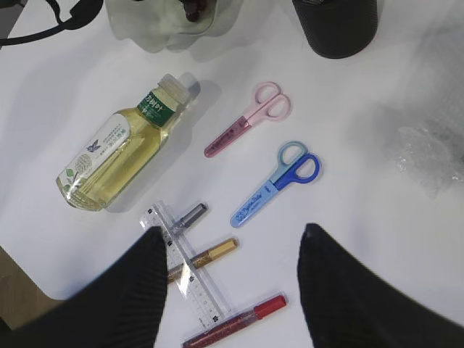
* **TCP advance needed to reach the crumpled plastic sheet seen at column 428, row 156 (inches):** 8.5
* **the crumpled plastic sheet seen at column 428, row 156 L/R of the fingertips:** right
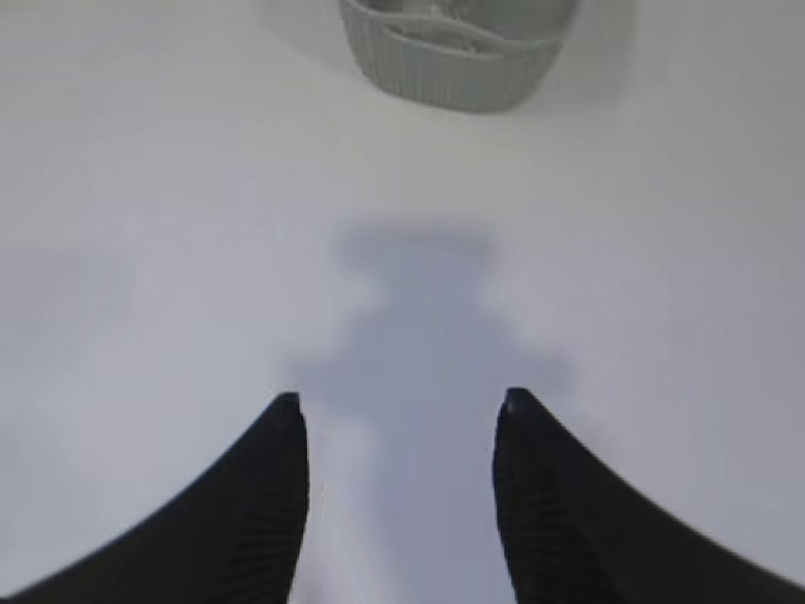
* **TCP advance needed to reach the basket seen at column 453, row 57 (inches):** 11.5
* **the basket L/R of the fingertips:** right
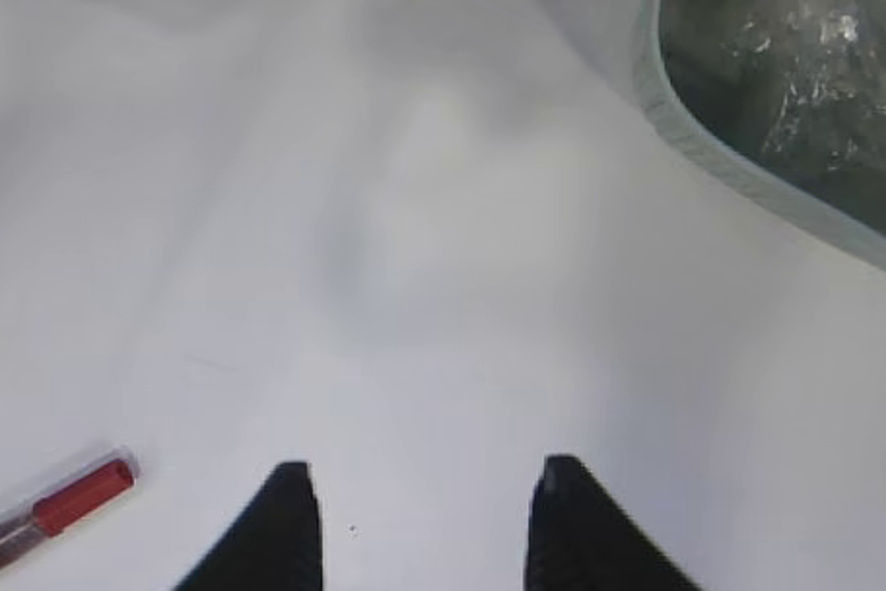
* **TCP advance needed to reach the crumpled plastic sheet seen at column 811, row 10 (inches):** 7.7
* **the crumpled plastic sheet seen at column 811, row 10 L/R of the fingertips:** right
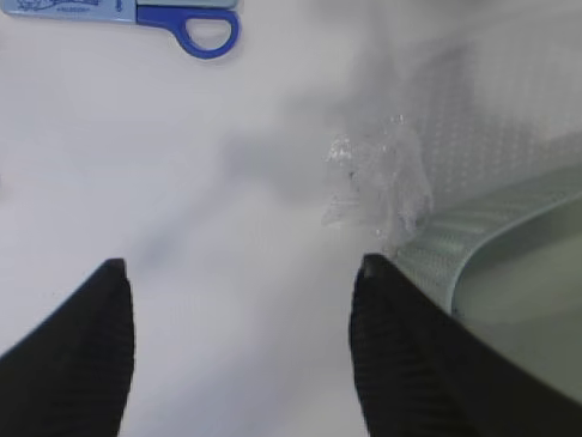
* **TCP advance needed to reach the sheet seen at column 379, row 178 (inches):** 7.7
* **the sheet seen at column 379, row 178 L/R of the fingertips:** right
